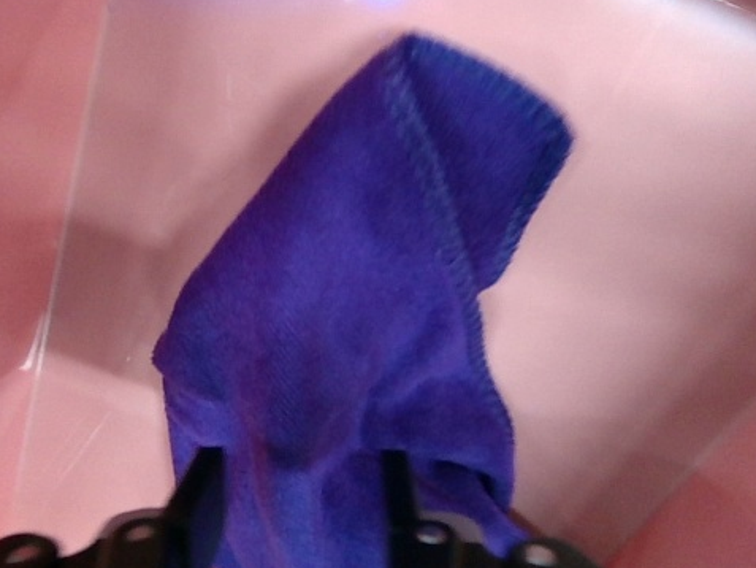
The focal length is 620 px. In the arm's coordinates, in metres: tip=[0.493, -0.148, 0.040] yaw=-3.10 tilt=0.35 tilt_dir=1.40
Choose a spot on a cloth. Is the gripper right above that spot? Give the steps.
Cloth: at (366, 403)
Spot straight below the gripper: (309, 462)
Error right in the picture: about 0.015 m
Error up in the picture: about 0.009 m
Picture right, in the arm's axes = (cos(yaw), sin(yaw)) = (cos(-3.10), sin(-3.10)) = (-0.999, -0.042)
Picture up, in the arm's axes = (-sin(yaw), cos(yaw)) = (0.042, -0.999)
Move = error right * picture right + error up * picture up = 0.015 * (-0.999, -0.042) + 0.009 * (0.042, -0.999) = (-0.015, -0.010) m
New position = tip + move = (0.493, -0.148) + (-0.015, -0.010) = (0.478, -0.158) m
Distance to move = sqrt((-0.015)^2 + (-0.010)^2) = 0.018 m
Lined up (within 0.02 m)? 0.018 < 0.02, so yes
